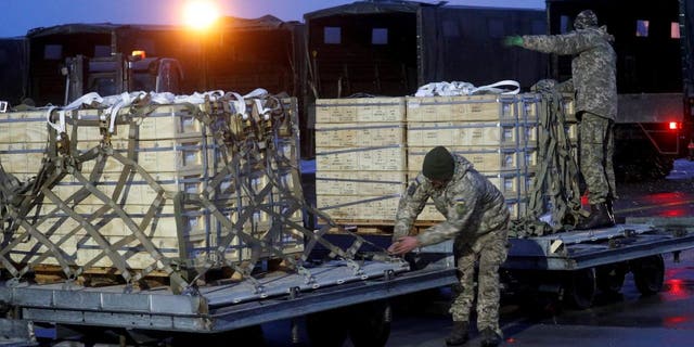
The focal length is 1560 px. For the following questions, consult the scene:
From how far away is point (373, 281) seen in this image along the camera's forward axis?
10898 millimetres

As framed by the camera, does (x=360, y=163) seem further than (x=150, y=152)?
Yes

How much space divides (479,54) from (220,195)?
21370mm

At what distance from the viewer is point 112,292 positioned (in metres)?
9.80

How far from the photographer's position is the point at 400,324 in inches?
509

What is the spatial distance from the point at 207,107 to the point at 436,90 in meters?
3.93

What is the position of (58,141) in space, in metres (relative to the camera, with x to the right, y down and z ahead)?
(-1.93, -0.21, 10.42)

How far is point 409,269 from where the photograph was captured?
37.8 ft

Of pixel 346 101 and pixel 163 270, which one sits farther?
pixel 346 101

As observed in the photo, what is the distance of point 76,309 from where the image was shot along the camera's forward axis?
32.2 ft

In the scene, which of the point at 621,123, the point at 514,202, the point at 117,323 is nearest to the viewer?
the point at 117,323

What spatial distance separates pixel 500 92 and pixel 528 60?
1870 cm

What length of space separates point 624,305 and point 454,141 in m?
2.12

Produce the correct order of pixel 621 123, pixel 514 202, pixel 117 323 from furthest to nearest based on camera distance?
1. pixel 621 123
2. pixel 514 202
3. pixel 117 323

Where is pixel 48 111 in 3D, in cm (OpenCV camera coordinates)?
(-202, -42, 1054)

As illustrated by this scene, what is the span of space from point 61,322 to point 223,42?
75.8 ft

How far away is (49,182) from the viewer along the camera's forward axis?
10.5 m

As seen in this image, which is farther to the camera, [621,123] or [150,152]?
[621,123]

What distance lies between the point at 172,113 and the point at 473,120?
13.1 feet

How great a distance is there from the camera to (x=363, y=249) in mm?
12508

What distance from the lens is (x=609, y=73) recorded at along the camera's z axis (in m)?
14.3

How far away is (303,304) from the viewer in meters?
10.0

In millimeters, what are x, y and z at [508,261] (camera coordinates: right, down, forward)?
(1346, 739, 13023)
